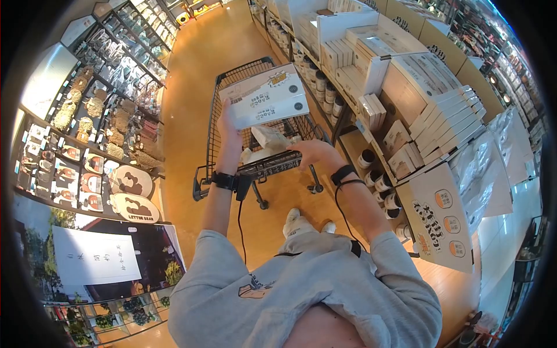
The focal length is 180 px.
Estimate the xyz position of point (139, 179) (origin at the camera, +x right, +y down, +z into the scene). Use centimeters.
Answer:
(-167.6, 3.5, 160.7)

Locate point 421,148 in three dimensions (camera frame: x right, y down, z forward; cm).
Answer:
(51.9, -10.1, 51.3)

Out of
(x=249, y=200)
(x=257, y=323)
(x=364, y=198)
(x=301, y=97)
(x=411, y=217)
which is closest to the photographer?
(x=257, y=323)

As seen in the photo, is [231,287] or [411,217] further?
[411,217]

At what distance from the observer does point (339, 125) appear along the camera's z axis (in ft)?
3.668

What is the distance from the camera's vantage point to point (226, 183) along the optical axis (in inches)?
16.33

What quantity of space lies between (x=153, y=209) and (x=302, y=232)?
1.758 metres

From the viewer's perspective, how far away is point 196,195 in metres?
0.577

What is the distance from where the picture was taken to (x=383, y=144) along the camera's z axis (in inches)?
31.00

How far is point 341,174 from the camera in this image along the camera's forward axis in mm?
440

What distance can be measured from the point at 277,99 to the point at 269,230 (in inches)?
54.92

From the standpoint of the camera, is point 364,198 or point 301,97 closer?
point 364,198

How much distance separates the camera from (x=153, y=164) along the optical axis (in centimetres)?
171.2

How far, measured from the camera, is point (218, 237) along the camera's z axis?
14.68 inches

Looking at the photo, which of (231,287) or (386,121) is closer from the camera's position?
(231,287)

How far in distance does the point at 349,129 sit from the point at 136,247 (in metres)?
2.223

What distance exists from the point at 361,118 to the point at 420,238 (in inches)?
25.59

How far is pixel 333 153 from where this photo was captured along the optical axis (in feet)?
1.520

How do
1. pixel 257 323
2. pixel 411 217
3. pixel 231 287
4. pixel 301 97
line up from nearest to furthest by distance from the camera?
1. pixel 257 323
2. pixel 231 287
3. pixel 301 97
4. pixel 411 217

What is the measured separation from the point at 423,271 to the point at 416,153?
1148mm

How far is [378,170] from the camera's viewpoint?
0.955m

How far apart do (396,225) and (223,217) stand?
3.533ft

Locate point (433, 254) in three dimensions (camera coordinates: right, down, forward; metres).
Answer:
(0.643, 0.335, 0.503)
